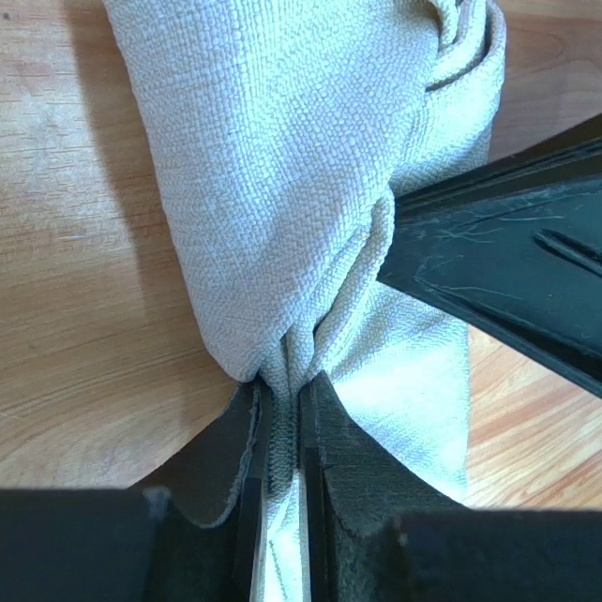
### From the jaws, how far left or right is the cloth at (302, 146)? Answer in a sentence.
To be in line with the cloth at (302, 146), the fingertips should slide 0.003 meters to the right.

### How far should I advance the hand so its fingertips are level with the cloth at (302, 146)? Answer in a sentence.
The approach-axis offset between the TCP and the cloth at (302, 146) is 0.014 meters.

